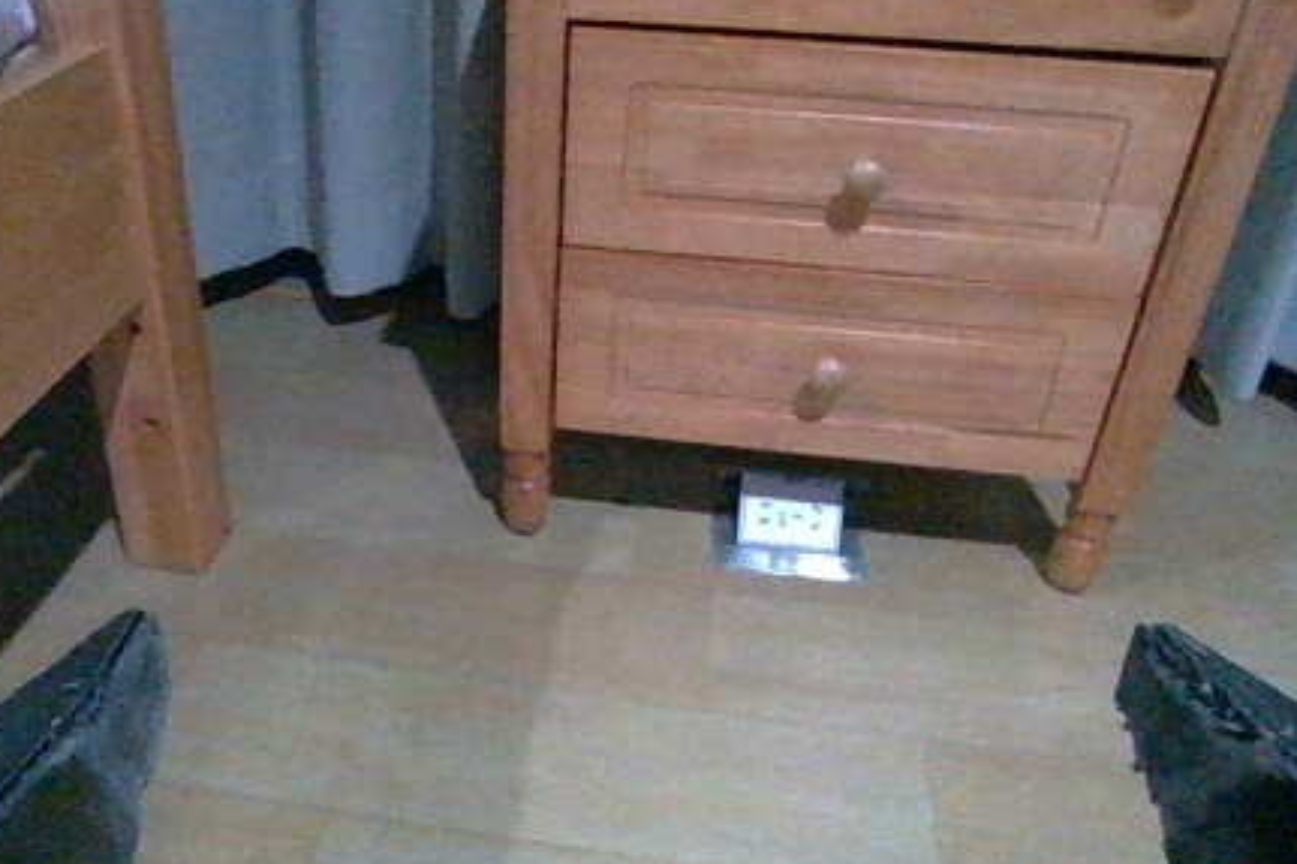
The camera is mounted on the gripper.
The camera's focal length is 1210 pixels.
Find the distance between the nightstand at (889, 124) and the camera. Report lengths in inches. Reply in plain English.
From where the picture was taken, the nightstand at (889, 124) is about 28 inches away.
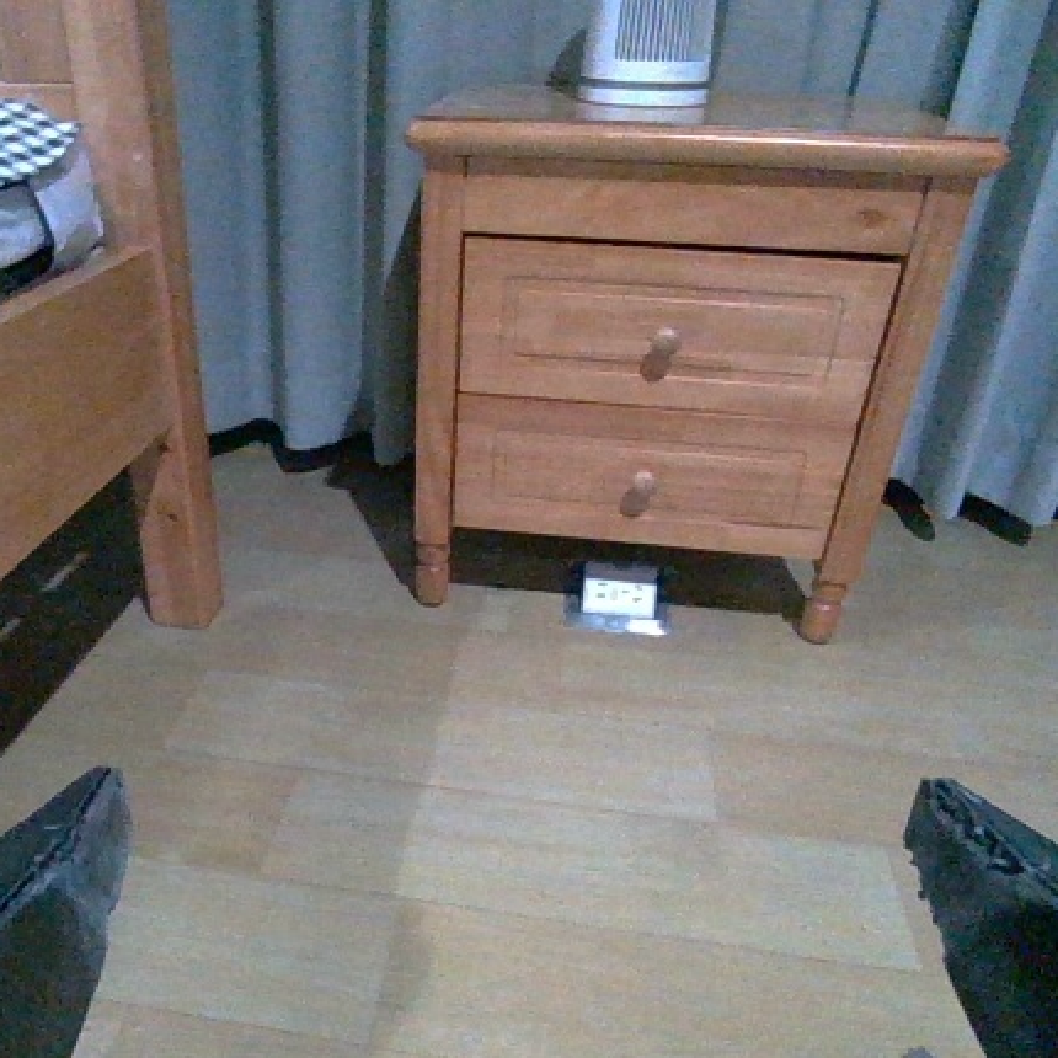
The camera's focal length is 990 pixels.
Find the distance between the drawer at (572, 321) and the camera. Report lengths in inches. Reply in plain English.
From where the picture was taken, the drawer at (572, 321) is about 35 inches away.
